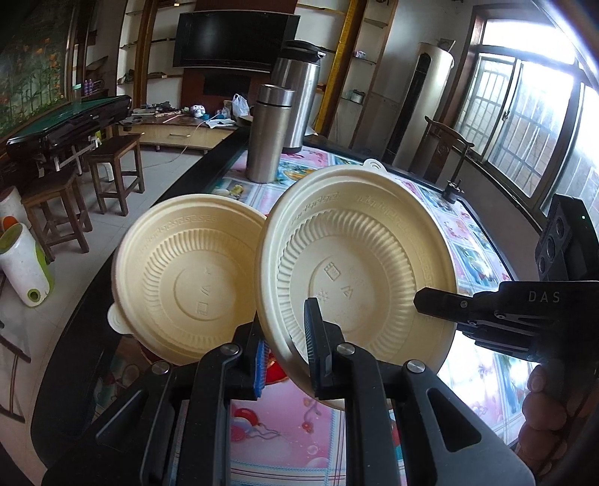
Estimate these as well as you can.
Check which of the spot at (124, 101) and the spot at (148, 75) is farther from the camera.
The spot at (148, 75).
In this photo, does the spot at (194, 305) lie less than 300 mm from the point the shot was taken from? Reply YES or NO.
YES.
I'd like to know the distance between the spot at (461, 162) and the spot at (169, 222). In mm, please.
2003 mm.
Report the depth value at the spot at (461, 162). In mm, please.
1361 mm.
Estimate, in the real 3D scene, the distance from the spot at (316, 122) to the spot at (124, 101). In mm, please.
1860 mm.
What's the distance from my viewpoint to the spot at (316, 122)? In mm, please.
2186 mm.
